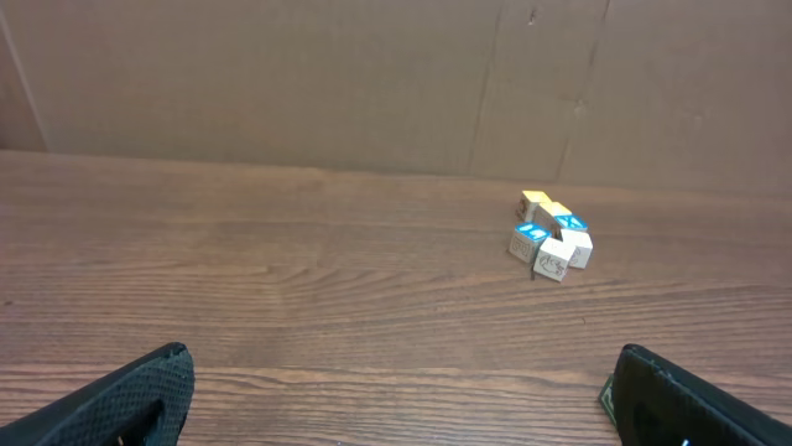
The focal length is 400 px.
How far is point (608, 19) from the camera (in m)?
0.54
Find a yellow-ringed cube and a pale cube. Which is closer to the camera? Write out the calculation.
Yellow-ringed cube: pixel (532, 197), depth ≈ 50.9 cm
Pale cube: pixel (557, 252), depth ≈ 40.4 cm
Compare the depths: 40.4 < 50.9
Closer to the camera: pale cube
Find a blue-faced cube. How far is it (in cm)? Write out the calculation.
Position in the image: (529, 236)
Endpoints: (517, 256), (536, 225)
Apparent size = √((536 − 517)² + (256 − 225)²) = 36 px
Actual size ≈ 3.9 cm
Distance = focal length × actual size / apparent size = 400 × 3.9 / 36 = 43.3 cm
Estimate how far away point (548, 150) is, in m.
0.62
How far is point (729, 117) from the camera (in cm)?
61.1
